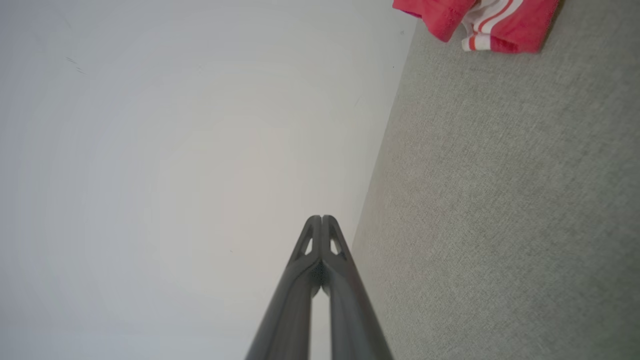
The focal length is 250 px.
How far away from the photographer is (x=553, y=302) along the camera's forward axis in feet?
0.39

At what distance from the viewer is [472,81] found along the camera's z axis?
184 mm

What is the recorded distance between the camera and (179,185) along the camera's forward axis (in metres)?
0.53

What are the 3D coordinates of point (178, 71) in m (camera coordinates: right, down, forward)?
(-0.252, -0.193, 0.438)

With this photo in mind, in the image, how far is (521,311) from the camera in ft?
0.44

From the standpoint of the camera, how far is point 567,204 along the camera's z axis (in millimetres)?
115

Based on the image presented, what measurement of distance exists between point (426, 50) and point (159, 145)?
1.616 ft

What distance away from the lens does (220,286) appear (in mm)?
655

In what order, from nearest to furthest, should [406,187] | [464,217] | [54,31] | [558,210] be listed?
[558,210], [464,217], [406,187], [54,31]

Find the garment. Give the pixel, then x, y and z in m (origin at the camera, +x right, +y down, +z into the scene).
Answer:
(499, 25), at (0.108, -0.092, 0.142)

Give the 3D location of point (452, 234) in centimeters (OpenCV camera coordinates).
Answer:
(10.5, 4.4, 19.2)

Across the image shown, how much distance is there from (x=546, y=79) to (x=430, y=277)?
16.6cm

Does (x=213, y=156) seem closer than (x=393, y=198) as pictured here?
No

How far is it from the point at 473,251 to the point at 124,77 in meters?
0.57

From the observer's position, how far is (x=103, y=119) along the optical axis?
449mm

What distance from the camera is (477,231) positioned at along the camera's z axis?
0.17m

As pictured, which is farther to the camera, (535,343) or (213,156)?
(213,156)

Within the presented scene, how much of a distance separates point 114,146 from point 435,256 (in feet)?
1.91
